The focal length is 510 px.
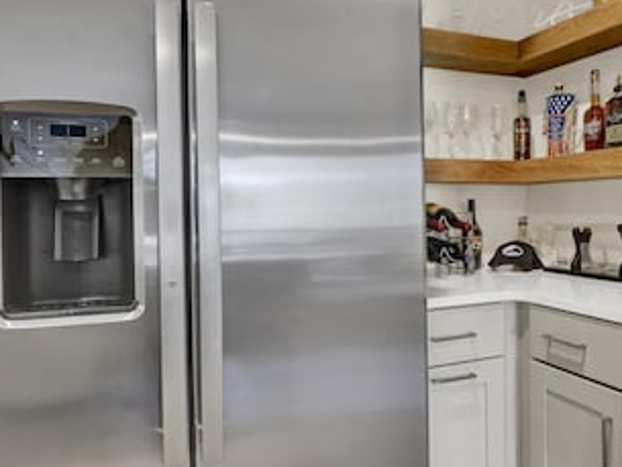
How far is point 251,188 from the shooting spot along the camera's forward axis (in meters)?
1.00

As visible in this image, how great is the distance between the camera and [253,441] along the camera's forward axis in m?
1.02

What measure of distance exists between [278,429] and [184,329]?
28cm

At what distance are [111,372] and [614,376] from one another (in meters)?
1.15

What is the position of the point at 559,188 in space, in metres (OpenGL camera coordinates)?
(1.08, 0.19, -2.03)

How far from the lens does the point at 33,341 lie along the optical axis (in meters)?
0.91

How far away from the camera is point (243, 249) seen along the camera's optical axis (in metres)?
1.00

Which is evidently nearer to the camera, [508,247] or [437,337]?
[437,337]

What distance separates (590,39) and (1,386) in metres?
1.94

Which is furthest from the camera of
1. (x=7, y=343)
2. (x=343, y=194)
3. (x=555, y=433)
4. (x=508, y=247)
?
(x=508, y=247)

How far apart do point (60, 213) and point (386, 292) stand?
644 millimetres

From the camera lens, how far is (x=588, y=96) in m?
1.89

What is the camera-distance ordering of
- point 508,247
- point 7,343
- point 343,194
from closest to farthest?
point 7,343 → point 343,194 → point 508,247

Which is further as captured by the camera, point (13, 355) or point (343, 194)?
point (343, 194)

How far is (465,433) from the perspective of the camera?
1.52 meters

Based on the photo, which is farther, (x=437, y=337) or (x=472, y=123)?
(x=472, y=123)

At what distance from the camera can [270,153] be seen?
101cm

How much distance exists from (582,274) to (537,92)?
0.85 meters

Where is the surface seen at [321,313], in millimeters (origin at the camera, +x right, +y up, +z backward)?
(32, -161, -1059)

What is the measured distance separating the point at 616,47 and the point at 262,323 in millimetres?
1699

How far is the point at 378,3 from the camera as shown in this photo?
1082 mm

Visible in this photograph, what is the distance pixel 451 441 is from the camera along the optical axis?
1.51 metres

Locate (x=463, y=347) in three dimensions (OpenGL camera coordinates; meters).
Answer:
(0.48, -0.35, -1.50)
